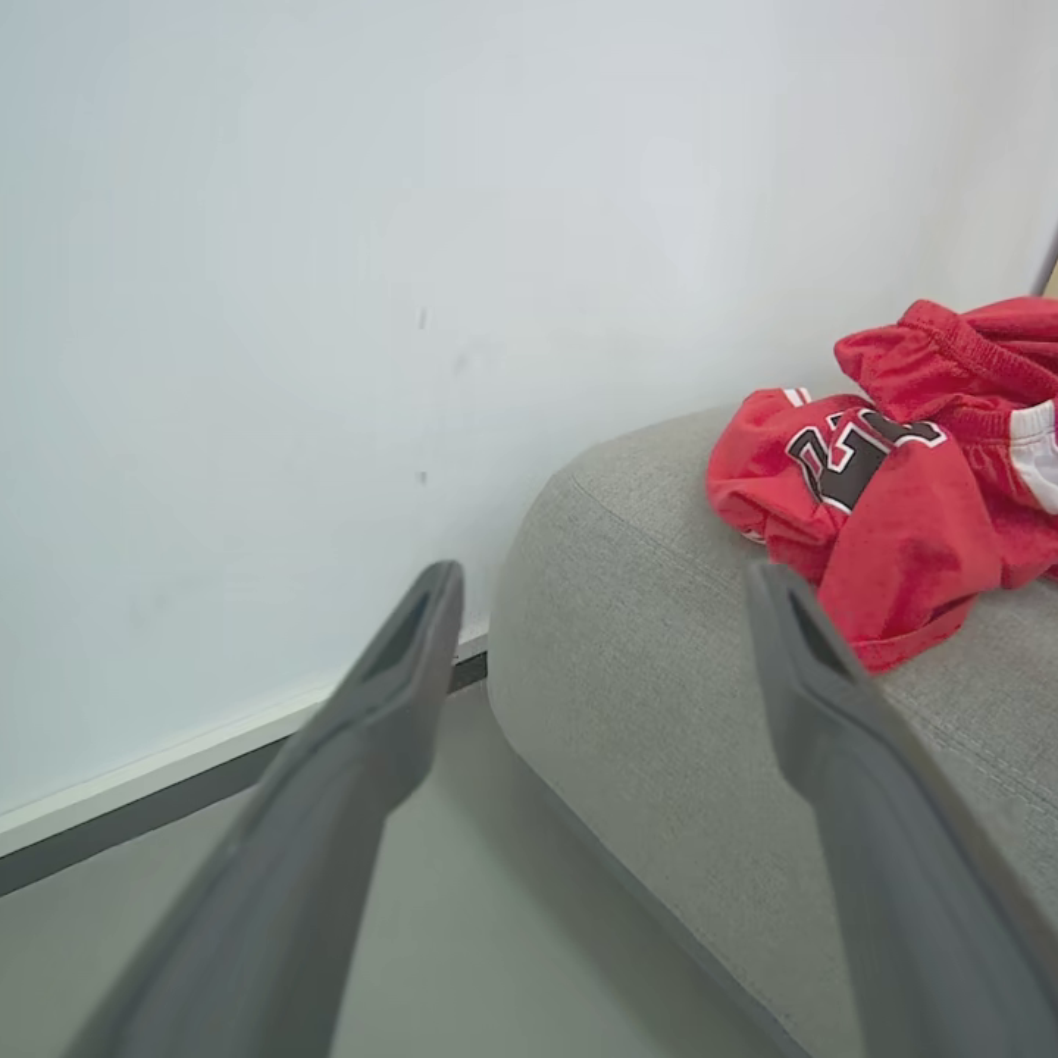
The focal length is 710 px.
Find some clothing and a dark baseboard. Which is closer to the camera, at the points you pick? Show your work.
Clothing: pixel (1014, 445), depth ≈ 34.4 cm
Dark baseboard: pixel (47, 861), depth ≈ 47.8 cm
Comparison: 34.4 < 47.8
Closer: clothing
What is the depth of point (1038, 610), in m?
0.37
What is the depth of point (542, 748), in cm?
49.4
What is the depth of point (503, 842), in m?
0.58
